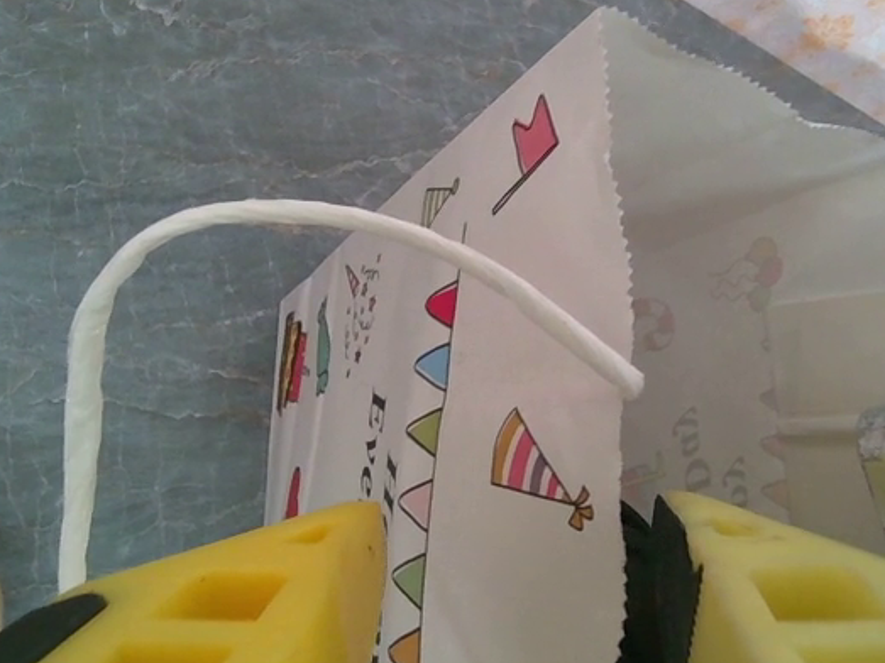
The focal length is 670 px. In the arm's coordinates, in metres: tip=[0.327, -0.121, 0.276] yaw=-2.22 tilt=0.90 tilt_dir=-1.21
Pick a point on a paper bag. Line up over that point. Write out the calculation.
Paper bag: at (736, 215)
Going straight down, the gripper lands at: (207, 491)
Offset right in the image ~ 0.107 m
Offset up in the image ~ 0.082 m
Image right, in the arm's axes = (cos(yaw), sin(yaw)) = (cos(-2.22), sin(-2.22)) = (-0.605, -0.797)
Image up, in the arm's axes = (-sin(yaw), cos(yaw)) = (0.797, -0.605)
Move = offset right * image right + offset up * image up = 0.107 * (-0.605, -0.797) + 0.082 * (0.797, -0.605) = (0.001, -0.135) m
New position = tip + move = (0.327, -0.121) + (0.001, -0.135) = (0.328, -0.256) m
Length of the move = sqrt(0.001**2 + (-0.135)**2) = 0.135 m
Already lined up (within 0.02 m)? 0.135 >= 0.02, so no
